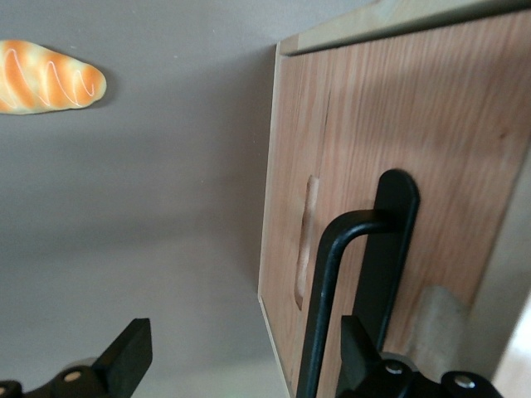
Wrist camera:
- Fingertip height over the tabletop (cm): 25.1
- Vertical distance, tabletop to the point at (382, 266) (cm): 26.5
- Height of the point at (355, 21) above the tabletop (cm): 19.5
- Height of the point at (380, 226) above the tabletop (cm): 26.6
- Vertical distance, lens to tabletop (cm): 38.3
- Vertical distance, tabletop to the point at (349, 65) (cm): 19.0
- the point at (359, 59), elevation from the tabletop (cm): 20.2
